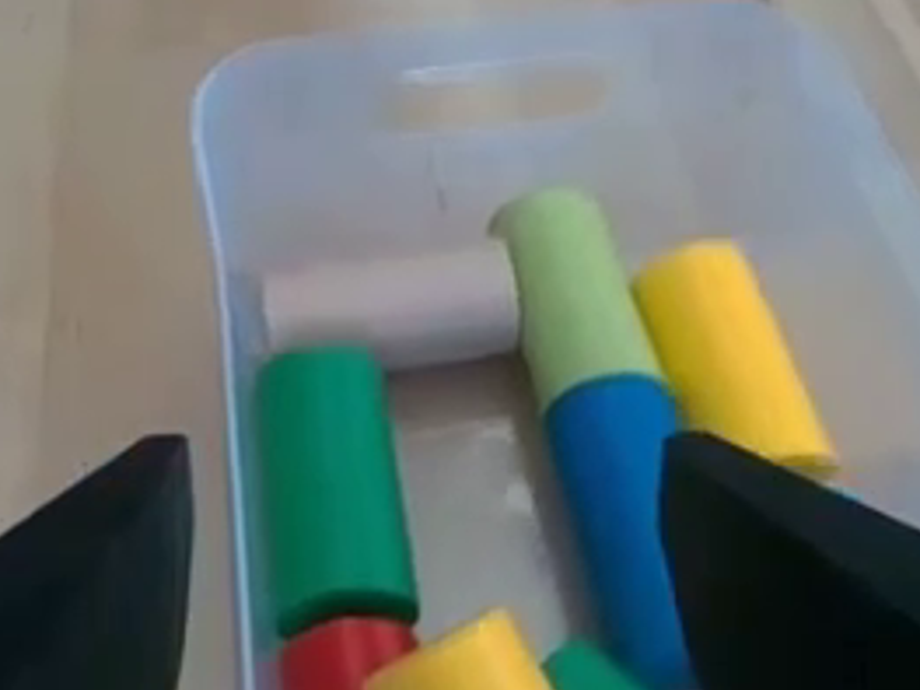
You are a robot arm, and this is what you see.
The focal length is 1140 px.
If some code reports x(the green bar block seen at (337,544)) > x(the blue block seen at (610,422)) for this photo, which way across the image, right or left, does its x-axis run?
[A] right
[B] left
[B]
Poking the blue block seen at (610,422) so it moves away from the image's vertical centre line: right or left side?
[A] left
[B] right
[A]
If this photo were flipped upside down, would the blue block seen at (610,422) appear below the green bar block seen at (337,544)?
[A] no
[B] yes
[B]
